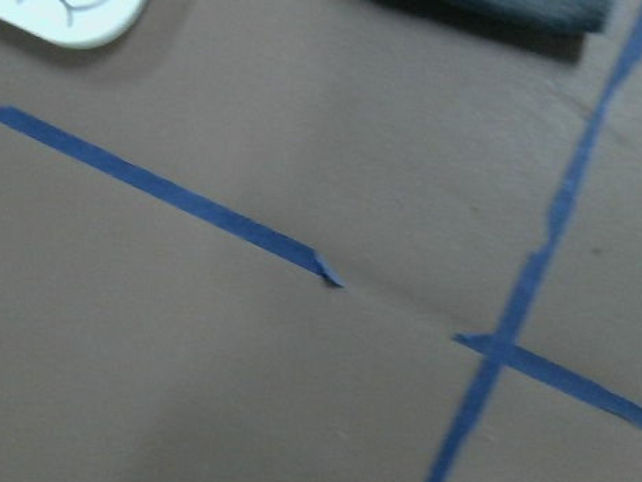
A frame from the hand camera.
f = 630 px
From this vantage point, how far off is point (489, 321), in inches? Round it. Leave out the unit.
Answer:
11
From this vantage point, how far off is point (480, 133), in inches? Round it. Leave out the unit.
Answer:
11
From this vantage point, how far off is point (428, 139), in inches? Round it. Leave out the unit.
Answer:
11
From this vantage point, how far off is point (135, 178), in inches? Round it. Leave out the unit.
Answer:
12
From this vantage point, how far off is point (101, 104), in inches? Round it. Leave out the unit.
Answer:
12
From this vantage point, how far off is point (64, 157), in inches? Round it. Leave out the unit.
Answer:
12
